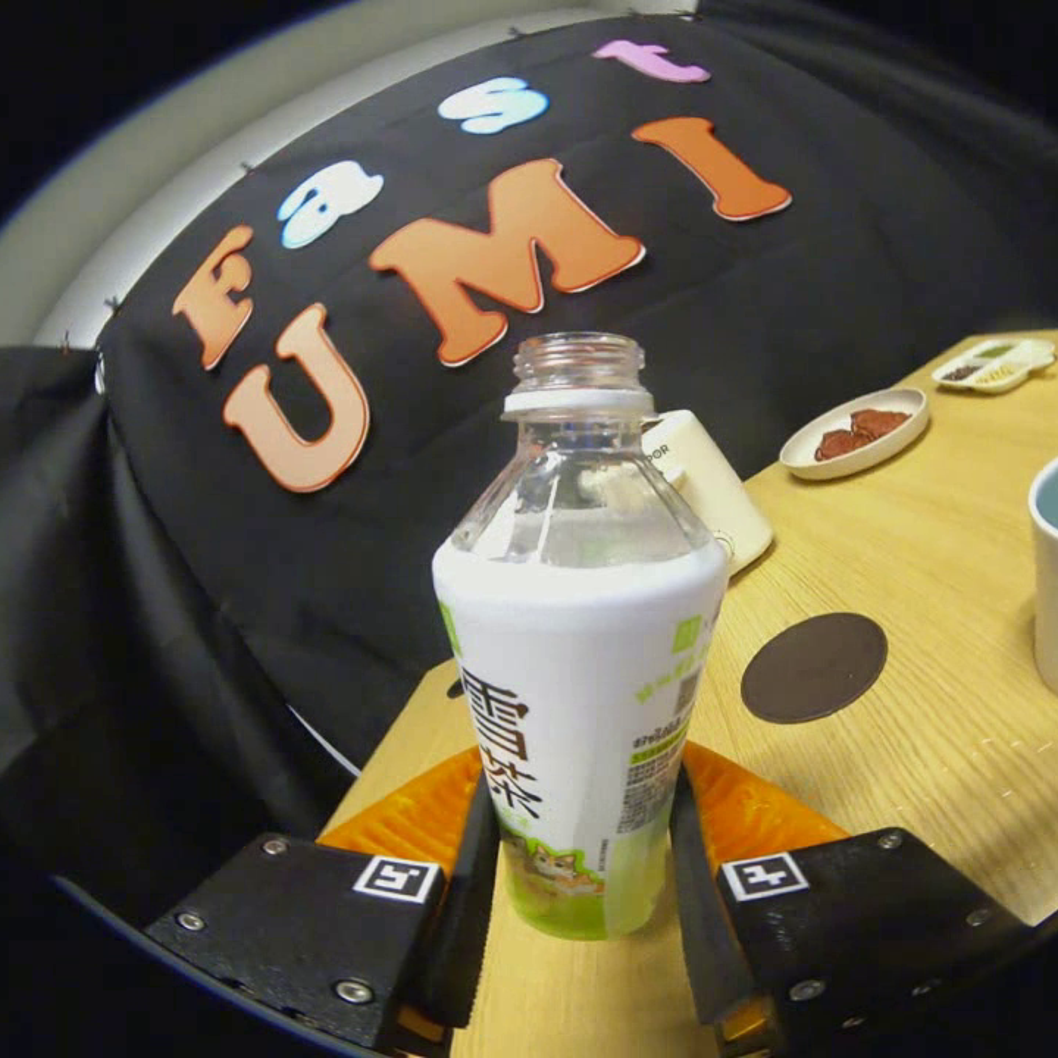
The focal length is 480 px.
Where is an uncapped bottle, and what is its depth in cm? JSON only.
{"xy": [581, 691], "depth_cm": 8.1}
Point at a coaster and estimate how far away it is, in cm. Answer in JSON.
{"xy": [814, 667], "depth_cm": 25.8}
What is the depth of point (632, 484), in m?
0.090
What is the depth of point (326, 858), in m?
0.064
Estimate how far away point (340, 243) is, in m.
0.574
